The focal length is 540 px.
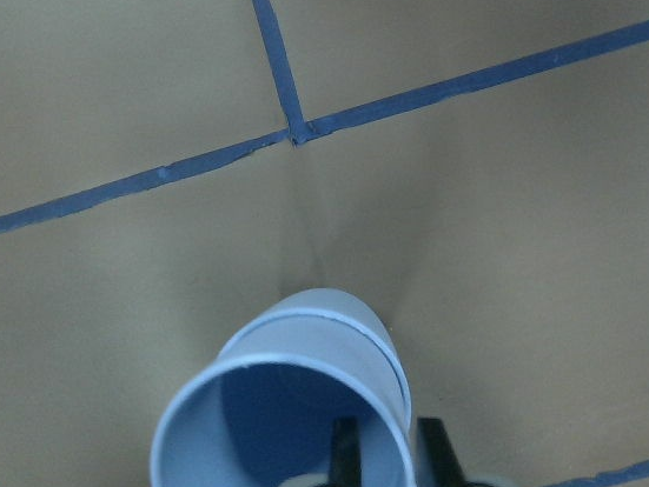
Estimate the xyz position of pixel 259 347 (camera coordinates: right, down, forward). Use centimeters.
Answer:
(-2.0, 3.2, 16.8)

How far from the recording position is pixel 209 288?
1.016 feet

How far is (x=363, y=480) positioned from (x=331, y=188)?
0.156 meters

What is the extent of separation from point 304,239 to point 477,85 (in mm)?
124

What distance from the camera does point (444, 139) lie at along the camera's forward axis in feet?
0.953

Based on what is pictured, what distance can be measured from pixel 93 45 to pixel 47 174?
0.075 meters

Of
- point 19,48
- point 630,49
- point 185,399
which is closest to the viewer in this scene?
point 185,399

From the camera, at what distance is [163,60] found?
298 mm

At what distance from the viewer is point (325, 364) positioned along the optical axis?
154 millimetres

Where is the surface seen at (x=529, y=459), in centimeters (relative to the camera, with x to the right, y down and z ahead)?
(11.7, 12.4, 30.5)

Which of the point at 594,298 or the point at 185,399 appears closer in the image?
the point at 185,399

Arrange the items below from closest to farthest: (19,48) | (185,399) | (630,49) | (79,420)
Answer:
(185,399), (630,49), (19,48), (79,420)

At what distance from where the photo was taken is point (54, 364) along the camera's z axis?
322 mm

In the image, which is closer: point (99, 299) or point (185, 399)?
point (185, 399)

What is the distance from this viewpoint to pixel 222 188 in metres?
0.303

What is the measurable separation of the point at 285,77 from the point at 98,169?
0.379 feet

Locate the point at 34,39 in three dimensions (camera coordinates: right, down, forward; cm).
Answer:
(-15.6, -11.0, 30.3)

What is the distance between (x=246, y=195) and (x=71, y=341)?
0.133m

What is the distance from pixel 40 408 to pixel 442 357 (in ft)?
0.773

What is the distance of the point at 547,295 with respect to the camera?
0.966 feet

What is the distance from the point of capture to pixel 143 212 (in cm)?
30.8

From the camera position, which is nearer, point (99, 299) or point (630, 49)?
point (630, 49)

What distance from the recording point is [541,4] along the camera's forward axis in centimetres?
28.0
